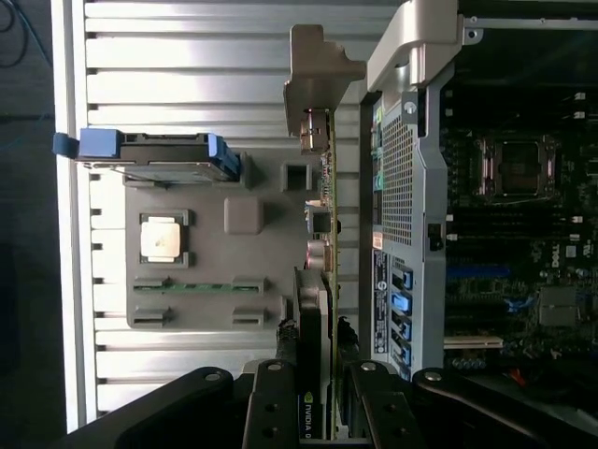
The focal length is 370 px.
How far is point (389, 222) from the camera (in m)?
0.355
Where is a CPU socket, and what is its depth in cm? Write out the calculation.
Position in the image: (516, 167)
Opposite edges: (478, 168), (554, 167)
Size in pixels = √((554 − 478)² + (168 − 167)²) = 76 px
Actual size ≈ 8.8 cm
Distance = focal length × actual size ÷ size in pixels = 370 × 8.8 ÷ 76 = 42.8 cm
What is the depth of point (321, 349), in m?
0.135
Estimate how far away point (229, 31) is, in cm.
41.8
